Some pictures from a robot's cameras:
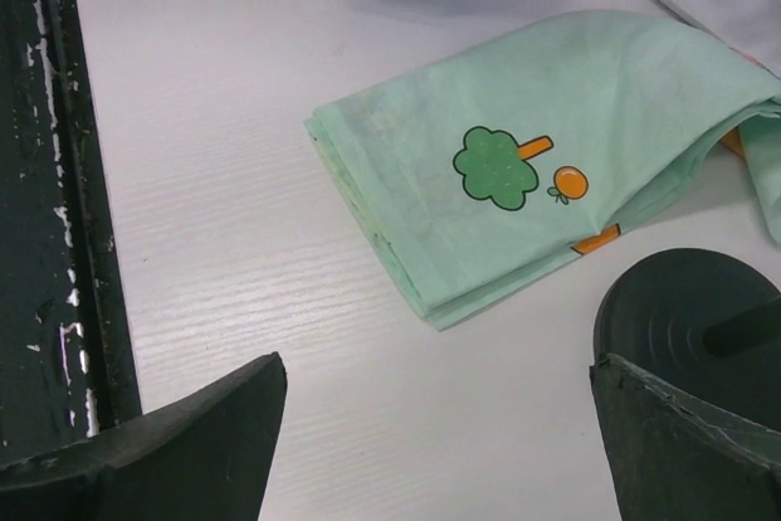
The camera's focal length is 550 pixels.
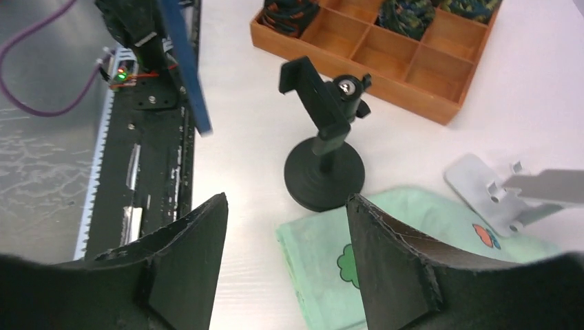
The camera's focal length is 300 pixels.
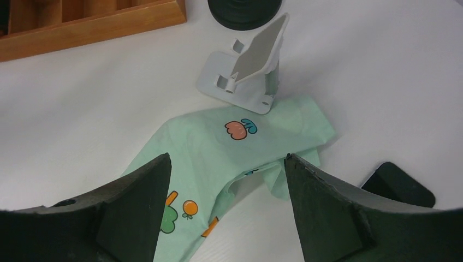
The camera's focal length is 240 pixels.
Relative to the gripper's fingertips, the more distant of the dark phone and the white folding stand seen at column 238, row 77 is the dark phone.
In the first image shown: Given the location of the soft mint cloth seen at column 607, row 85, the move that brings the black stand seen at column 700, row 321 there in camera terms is 3.5 cm to the left, 13.7 cm up and 3.8 cm forward.
